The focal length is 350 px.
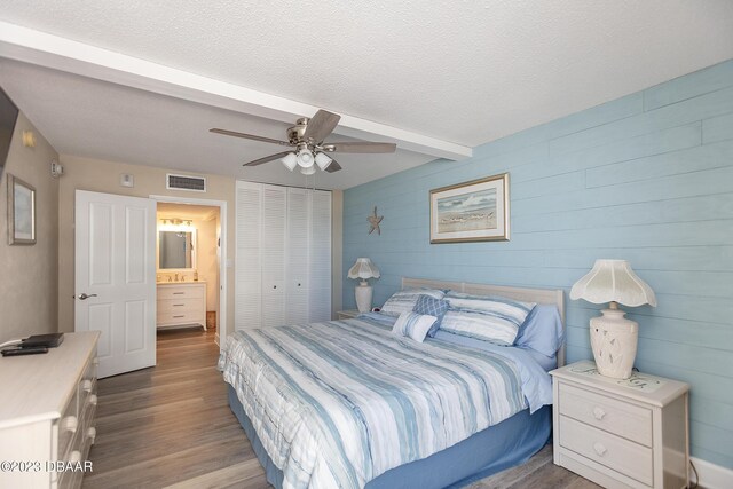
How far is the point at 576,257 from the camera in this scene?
2701 millimetres

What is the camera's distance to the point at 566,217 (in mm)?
2773

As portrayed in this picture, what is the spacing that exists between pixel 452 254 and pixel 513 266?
0.73 m

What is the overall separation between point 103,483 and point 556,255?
3498 mm

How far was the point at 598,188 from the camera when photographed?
2.58m

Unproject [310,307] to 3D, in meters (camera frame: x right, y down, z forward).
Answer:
(-0.90, 1.02, 5.61)

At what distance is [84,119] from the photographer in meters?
2.84

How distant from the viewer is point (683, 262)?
85.5 inches

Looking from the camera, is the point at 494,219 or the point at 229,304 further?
the point at 229,304

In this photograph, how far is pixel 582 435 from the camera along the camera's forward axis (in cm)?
219

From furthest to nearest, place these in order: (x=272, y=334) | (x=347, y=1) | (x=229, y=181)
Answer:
1. (x=229, y=181)
2. (x=272, y=334)
3. (x=347, y=1)

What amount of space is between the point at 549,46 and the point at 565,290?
5.88 feet

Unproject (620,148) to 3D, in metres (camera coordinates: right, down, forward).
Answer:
(1.80, -0.68, 2.47)

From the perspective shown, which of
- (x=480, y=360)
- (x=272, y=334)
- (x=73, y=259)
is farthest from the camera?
(x=73, y=259)

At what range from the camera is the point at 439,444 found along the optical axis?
6.12 ft

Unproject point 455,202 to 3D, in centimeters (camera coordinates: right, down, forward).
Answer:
(95, -45, 371)

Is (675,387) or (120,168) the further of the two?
(120,168)

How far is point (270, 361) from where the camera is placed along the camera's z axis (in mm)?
2365

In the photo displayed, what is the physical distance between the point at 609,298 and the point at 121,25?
3.02m

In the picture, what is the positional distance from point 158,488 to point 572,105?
12.4 feet

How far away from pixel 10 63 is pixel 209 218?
5.03 metres

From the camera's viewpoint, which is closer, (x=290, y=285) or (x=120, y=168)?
(x=120, y=168)

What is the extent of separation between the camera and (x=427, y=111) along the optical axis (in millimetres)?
2707
